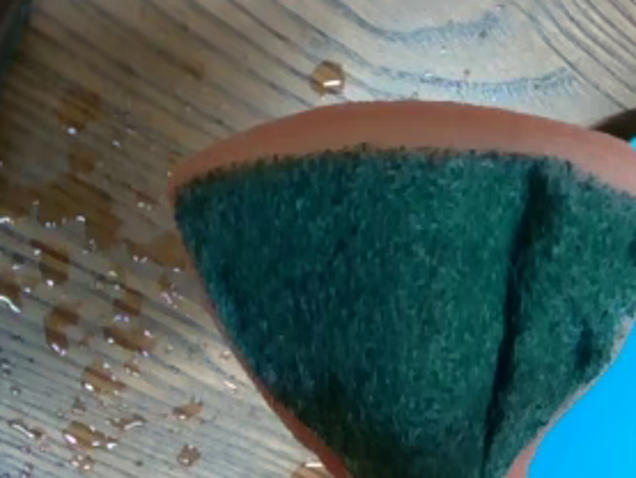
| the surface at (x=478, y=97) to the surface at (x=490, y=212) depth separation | 15 centimeters |
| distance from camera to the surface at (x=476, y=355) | 7 centimeters |
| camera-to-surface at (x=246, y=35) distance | 22 centimeters |
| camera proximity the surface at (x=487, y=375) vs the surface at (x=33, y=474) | the surface at (x=487, y=375) |
